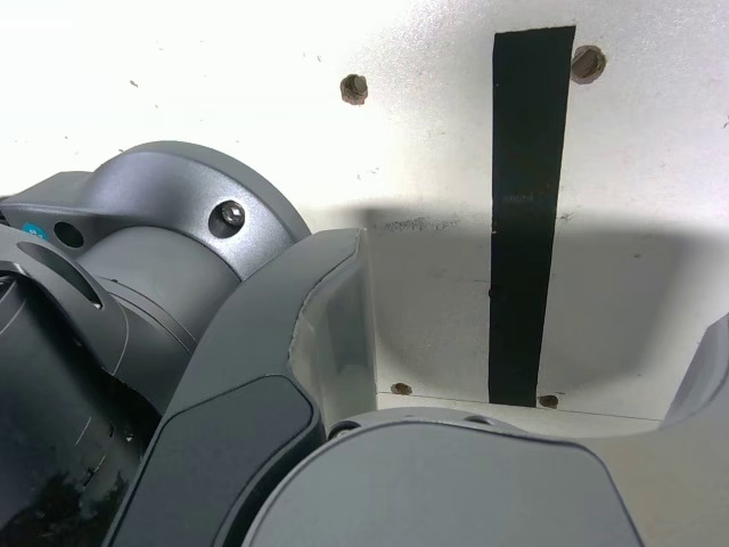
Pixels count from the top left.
### The black strip at pixel [532, 57] is how far from the camera? Report lengths in centimeters.
11.9 cm

### What width must the gripper clear to close on the black strip at pixel [532, 57]? Report lengths in centimeters.
2.0 cm

